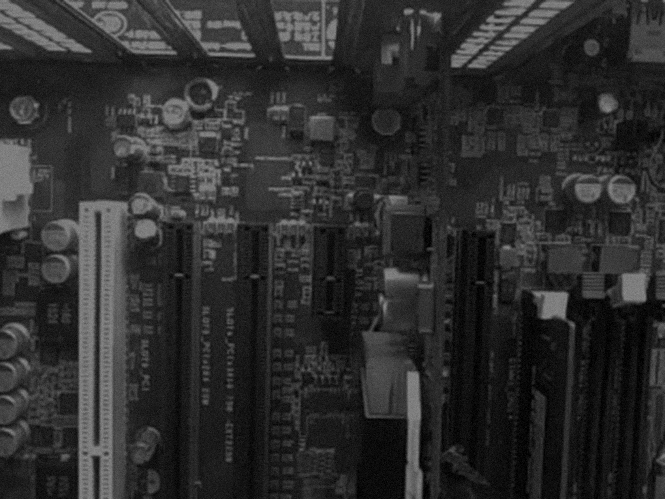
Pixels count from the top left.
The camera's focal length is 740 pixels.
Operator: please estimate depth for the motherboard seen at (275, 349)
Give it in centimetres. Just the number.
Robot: 21.2
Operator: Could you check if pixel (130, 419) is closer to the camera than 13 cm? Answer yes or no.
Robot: no
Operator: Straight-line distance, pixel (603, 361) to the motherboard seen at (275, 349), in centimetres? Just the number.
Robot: 9.4
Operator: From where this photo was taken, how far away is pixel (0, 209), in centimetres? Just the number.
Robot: 18.8
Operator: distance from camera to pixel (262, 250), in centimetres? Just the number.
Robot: 20.8
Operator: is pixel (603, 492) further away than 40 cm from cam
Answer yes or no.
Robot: no
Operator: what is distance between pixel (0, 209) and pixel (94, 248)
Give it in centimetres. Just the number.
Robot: 2.5
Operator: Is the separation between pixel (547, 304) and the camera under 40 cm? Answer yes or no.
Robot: yes
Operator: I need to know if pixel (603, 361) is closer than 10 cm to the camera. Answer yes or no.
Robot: no
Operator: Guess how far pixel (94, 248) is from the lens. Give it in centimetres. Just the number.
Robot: 19.7
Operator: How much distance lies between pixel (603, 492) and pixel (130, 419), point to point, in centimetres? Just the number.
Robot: 13.8
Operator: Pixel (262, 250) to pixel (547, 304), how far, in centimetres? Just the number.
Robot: 7.9
